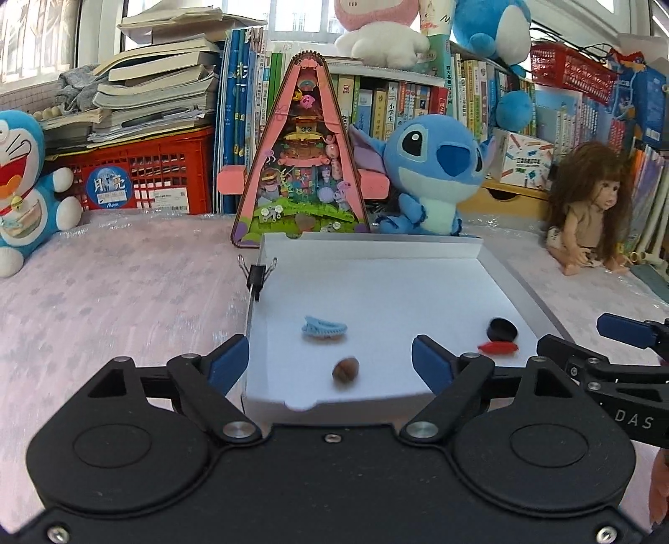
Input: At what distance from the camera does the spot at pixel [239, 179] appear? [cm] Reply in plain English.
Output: Relative to the camera, the spot at pixel [239, 179] sits at a depth of 39.5 centimetres.
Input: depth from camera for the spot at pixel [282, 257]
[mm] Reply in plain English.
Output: Along the camera's viewing axis, the spot at pixel [282, 257] is 370 millimetres out.
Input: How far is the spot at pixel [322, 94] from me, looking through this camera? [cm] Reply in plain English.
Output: The spot at pixel [322, 94] appears at a camera distance of 30.7 centimetres.
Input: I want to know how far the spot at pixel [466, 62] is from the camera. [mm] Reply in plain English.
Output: The camera sees the spot at pixel [466, 62] at a depth of 436 millimetres.
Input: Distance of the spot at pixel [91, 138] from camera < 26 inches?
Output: yes
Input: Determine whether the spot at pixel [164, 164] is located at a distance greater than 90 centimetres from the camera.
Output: no
